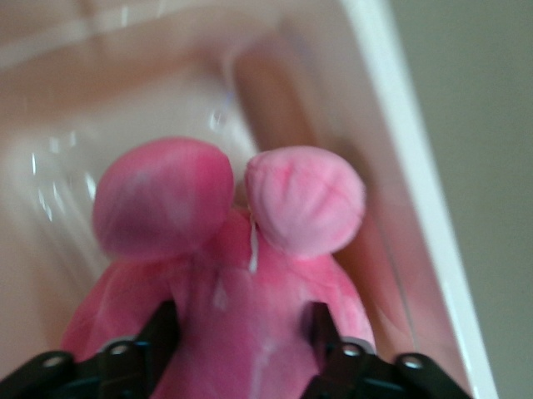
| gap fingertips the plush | 0.027 m |
